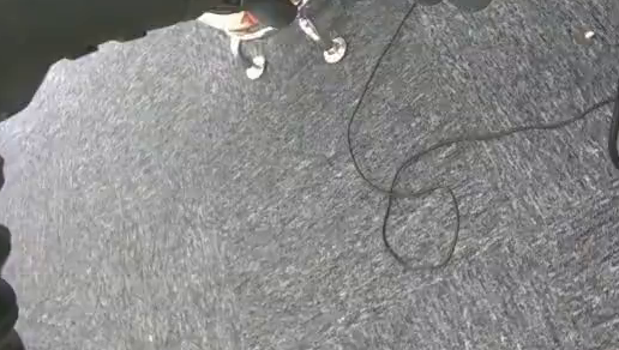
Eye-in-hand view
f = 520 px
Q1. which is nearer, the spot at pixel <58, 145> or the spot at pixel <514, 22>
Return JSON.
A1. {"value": "spot at pixel <514, 22>"}

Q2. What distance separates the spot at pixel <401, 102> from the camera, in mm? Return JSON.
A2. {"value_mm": 777}

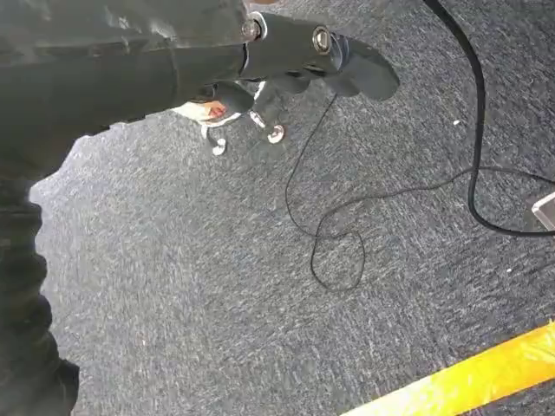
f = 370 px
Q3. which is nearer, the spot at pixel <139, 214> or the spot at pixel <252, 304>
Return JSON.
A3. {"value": "spot at pixel <252, 304>"}

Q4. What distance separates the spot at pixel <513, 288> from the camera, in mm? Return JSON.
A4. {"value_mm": 509}

